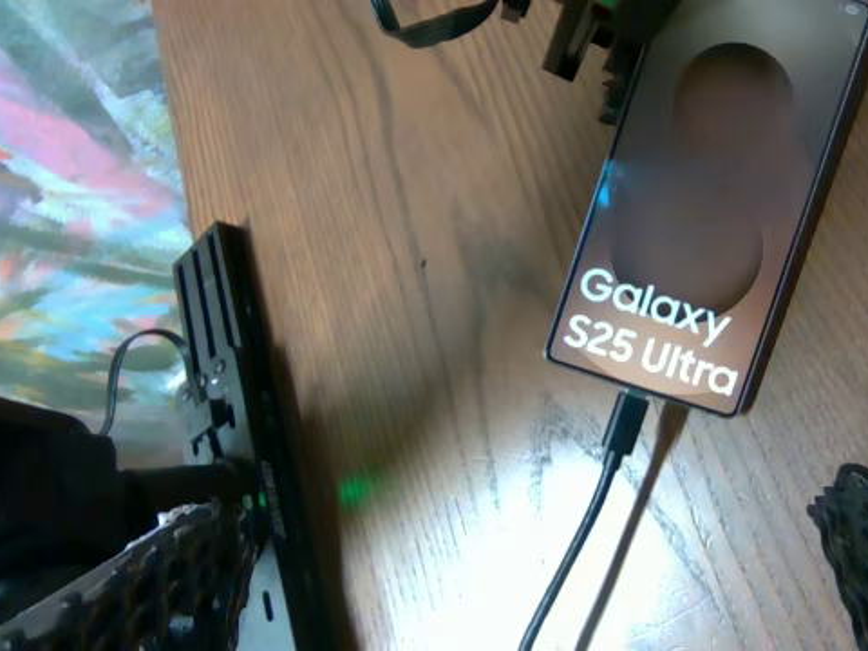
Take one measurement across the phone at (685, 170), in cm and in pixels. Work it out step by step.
True size ≈ 7.8 cm
Opposite edges: (614, 145), (817, 217)
Size in the image = √((817 − 614)² + (217 − 145)²) = 215 px
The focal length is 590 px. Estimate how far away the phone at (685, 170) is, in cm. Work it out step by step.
Depth = focal length × true size / size in the image = 590 × 7.8 / 215 = 21.4 cm
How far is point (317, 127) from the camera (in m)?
0.40
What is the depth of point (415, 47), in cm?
34.3
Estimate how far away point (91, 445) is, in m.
0.26
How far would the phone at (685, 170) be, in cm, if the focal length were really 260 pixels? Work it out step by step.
Depth = focal length × true size / size in the image = 260 × 7.8 / 215 = 9.4 cm
